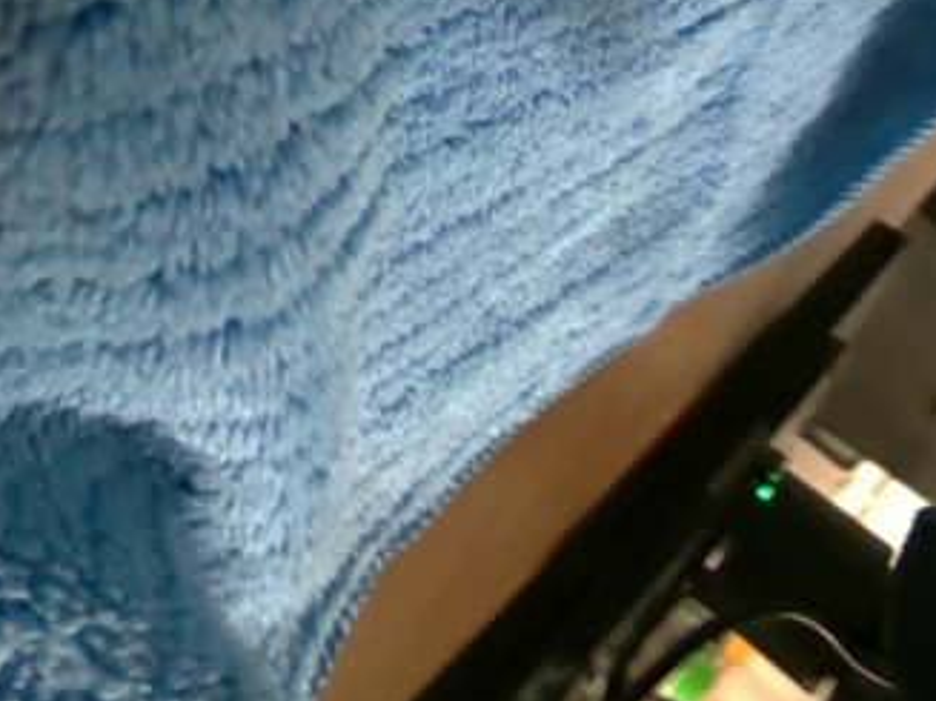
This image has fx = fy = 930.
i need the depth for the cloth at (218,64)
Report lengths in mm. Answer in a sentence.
Seen from the camera, the cloth lies at a depth of 67 millimeters.
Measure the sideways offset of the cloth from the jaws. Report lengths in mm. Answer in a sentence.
I need to move sideways to line up with the cloth, and the move is 20 millimeters left.
